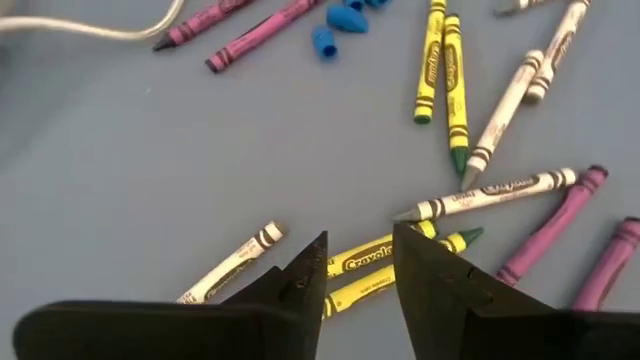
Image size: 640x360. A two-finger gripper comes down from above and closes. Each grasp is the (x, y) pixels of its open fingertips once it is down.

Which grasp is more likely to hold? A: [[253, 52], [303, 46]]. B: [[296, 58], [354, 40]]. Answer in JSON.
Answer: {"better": "B", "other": "misses"}

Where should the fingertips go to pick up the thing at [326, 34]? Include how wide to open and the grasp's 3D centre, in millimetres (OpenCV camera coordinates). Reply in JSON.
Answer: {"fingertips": [[296, 56], [351, 37]], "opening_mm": 33, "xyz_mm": [1, -77, 182]}

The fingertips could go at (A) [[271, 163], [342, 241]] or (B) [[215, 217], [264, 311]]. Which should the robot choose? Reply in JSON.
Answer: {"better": "B", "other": "misses"}

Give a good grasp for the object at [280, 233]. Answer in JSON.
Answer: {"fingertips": [[220, 237], [259, 289]]}

